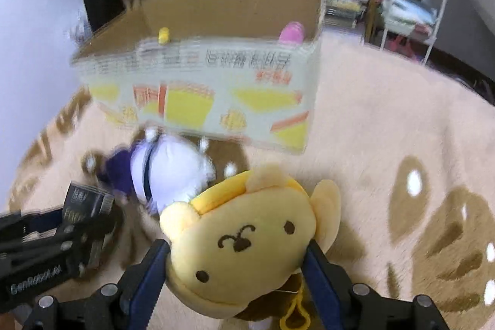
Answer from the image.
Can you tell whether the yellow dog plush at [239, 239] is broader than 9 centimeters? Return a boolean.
false
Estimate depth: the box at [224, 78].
roughly 15.7 centimeters
